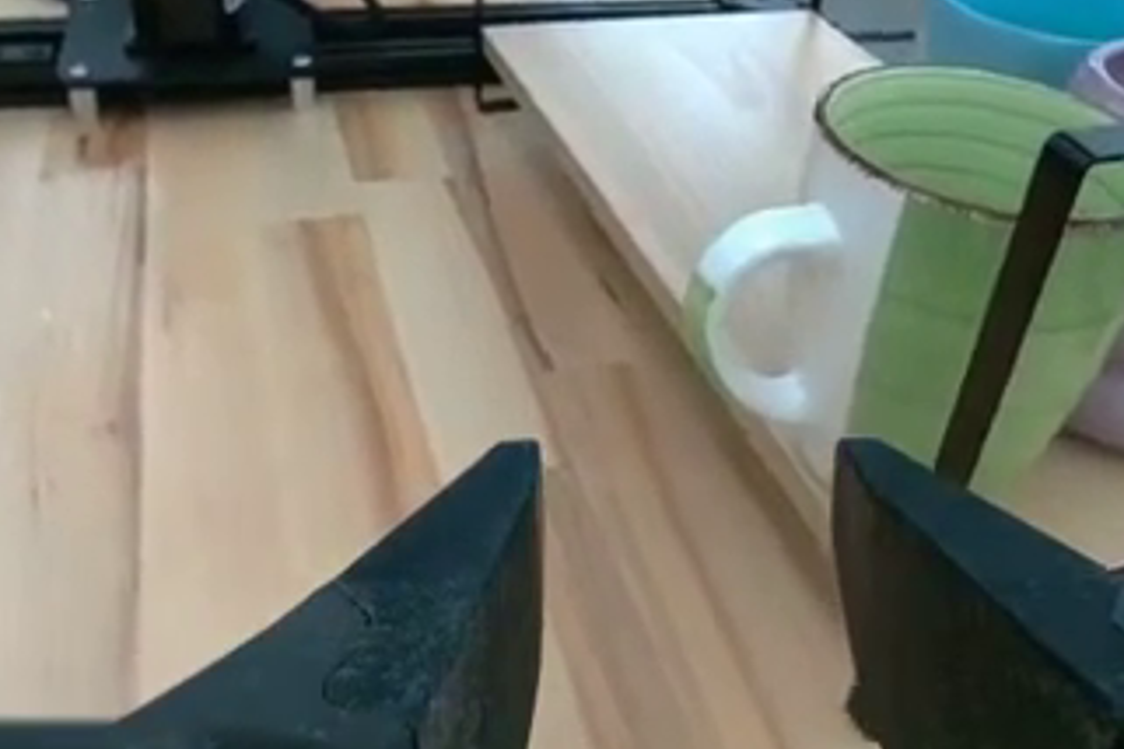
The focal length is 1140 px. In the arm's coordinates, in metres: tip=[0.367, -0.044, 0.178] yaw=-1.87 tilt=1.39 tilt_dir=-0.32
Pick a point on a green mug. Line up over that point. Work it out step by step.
Green mug: at (887, 246)
Where the gripper would land: below the image
Gap right in the image: about 0.060 m
Gap up in the image: about 0.142 m
Image right, in the arm's axes = (cos(yaw), sin(yaw)) = (cos(-1.87), sin(-1.87)) = (-0.295, -0.956)
Image up, in the arm's axes = (-sin(yaw), cos(yaw)) = (0.956, -0.295)
Move = gap right * image right + gap up * image up = 0.060 * (-0.295, -0.956) + 0.142 * (0.956, -0.295) = (0.118, -0.099) m
Goal = tip + move = (0.367, -0.044) + (0.118, -0.099) = (0.485, -0.143) m
Length of the move = sqrt(0.118^2 + (-0.099)^2) = 0.154 m
Already lined up (within 0.02 m)? 0.154 >= 0.02, so no
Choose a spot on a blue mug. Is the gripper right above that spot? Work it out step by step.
Blue mug: at (1059, 1)
Where the gripper would land: below the image
Gap right in the image: about 0.163 m
Gap up in the image: about 0.326 m
Image right, in the arm's axes = (cos(yaw), sin(yaw)) = (cos(-1.87), sin(-1.87)) = (-0.295, -0.956)
Image up, in the arm's axes = (-sin(yaw), cos(yaw)) = (0.956, -0.295)
Move = gap right * image right + gap up * image up = 0.163 * (-0.295, -0.956) + 0.326 * (0.956, -0.295) = (0.264, -0.252) m
Goal = tip + move = (0.367, -0.044) + (0.264, -0.252) = (0.631, -0.296) m
Length of the move = sqrt(0.264^2 + (-0.252)^2) = 0.365 m
Lined up (within 0.02 m)? 0.365 >= 0.02, so no
